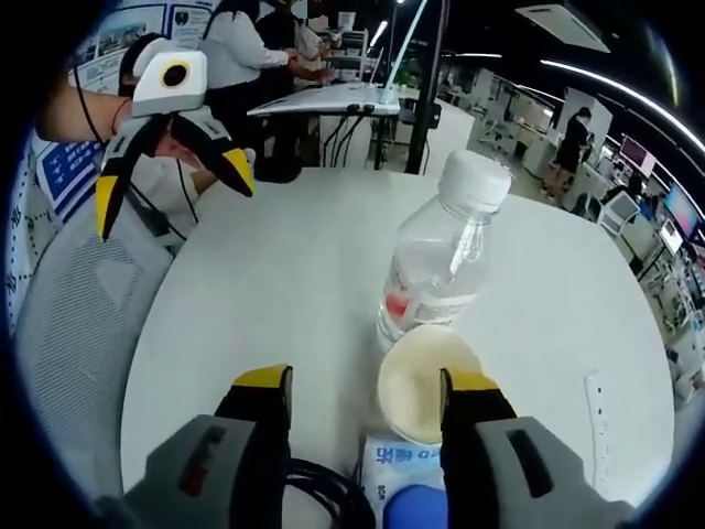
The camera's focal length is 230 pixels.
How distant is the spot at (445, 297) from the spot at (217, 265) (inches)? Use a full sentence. The direct distance between the spot at (217, 265) and the spot at (445, 297) works out to 10.6 inches.
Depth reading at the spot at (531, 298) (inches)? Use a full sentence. The spot at (531, 298) has a depth from the camera of 10.5 inches.
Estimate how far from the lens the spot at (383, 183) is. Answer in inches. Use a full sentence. The camera is separated from the spot at (383, 183) by 16.5 inches.
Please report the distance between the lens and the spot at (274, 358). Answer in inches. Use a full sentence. The spot at (274, 358) sits 7.6 inches from the camera.
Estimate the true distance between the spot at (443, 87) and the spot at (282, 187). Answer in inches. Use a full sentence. The vector from the spot at (443, 87) to the spot at (282, 187) has a length of 204.1 inches.
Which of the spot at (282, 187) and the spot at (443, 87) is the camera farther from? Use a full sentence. Comparing how far the spot at (282, 187) and the spot at (443, 87) are from the camera, the farther is the spot at (443, 87).
